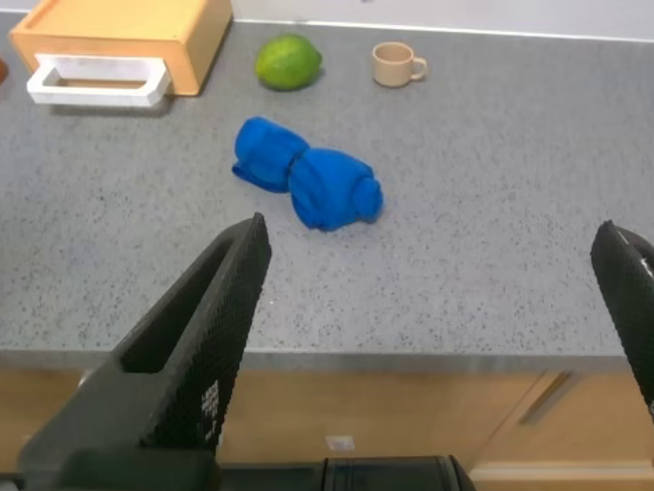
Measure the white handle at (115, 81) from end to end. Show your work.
Physical span: about 15.5 cm
Edges: (30, 79), (170, 83)
Span in pixels = sqrt((170 - 30)^2 + (83 - 79)^2) = 140 px
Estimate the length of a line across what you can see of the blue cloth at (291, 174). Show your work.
Physical span: about 16.7 cm
Edges: (235, 150), (378, 213)
Span in pixels = sqrt((378 - 235)^2 + (213 - 150)^2) = 156 px
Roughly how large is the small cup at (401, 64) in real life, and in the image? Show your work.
Physical span: about 7.3 cm
Edges: (373, 64), (426, 64)
Span in pixels = 426 - 373 = 53 px
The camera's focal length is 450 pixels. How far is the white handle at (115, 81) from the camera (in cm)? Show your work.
Distance = focal length * physical span / span in pixels = 450 * 15.5 / 140 = 49.8 cm
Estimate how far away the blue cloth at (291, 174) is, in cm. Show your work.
Distance = focal length * physical span / span in pixels = 450 * 16.7 / 156 = 48.2 cm
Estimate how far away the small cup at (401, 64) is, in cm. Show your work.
Distance = focal length * physical span / span in pixels = 450 * 7.3 / 53 = 62.0 cm
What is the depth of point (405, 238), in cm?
46.3
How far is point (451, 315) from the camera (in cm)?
41.2
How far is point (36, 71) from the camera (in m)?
0.53
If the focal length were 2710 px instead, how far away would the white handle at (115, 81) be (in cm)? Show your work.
Distance = focal length * physical span / span in pixels = 2710 * 15.5 / 140 = 300.0 cm
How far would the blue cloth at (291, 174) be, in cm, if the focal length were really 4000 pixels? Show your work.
Distance = focal length * physical span / span in pixels = 4000 * 16.7 / 156 = 428.2 cm
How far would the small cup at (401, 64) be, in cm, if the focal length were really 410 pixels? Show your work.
Distance = focal length * physical span / span in pixels = 410 * 7.3 / 53 = 56.5 cm
